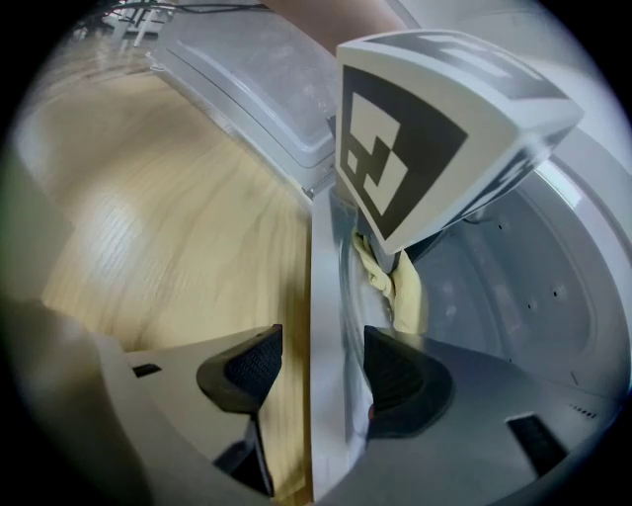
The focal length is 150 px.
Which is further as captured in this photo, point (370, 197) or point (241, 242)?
point (241, 242)

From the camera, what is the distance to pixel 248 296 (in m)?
0.105

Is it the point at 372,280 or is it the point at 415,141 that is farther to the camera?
the point at 372,280

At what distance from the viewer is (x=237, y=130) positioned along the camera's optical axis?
134 millimetres

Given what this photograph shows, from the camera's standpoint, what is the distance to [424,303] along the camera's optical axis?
0.149 metres

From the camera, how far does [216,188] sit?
113 mm

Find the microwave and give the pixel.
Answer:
(326, 395)

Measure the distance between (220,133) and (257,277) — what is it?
17.4 cm

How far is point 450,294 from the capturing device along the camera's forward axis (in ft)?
0.777

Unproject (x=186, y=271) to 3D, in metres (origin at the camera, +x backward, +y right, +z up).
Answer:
(-0.075, -0.082, -0.012)

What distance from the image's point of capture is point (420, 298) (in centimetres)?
14.8

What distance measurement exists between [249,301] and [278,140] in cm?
17.8

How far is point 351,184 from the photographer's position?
0.074 metres

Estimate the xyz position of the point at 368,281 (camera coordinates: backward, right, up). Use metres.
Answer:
(-0.173, 0.062, -0.034)

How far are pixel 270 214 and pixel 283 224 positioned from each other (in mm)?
21

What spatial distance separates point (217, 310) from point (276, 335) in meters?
0.042

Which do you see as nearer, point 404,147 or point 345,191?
point 404,147

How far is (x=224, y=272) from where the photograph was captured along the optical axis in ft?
0.320
